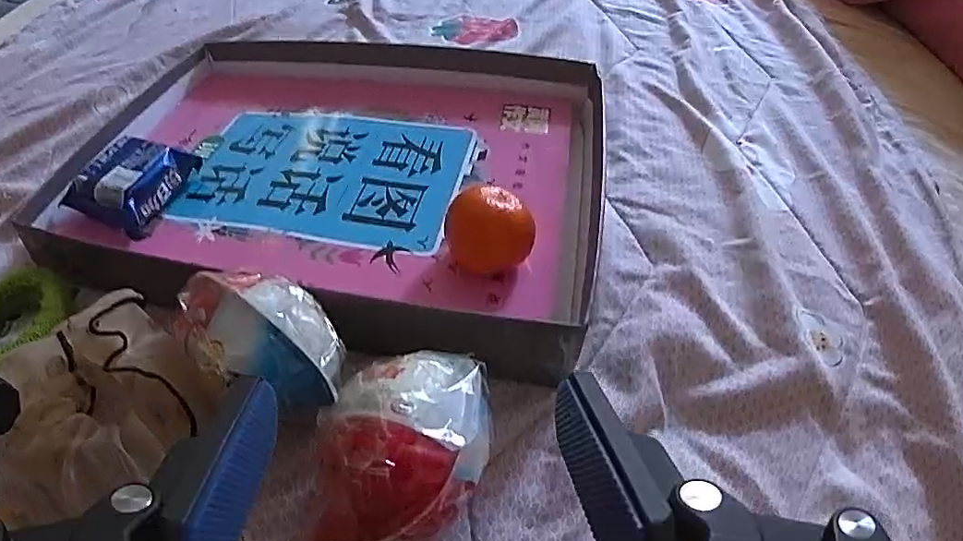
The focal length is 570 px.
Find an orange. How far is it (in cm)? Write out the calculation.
Pixel: (489, 223)
Edges: (445, 230), (535, 230)
Size in the image = 535 - 445 = 90 px
Physical size ~ 3.9 cm
Depth = focal length * physical size / size in the image = 570 * 3.9 / 90 = 24.7 cm
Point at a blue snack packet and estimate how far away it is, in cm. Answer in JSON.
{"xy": [130, 178], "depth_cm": 28.5}
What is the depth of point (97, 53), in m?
0.481
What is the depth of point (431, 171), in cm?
31.6
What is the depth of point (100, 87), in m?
0.406
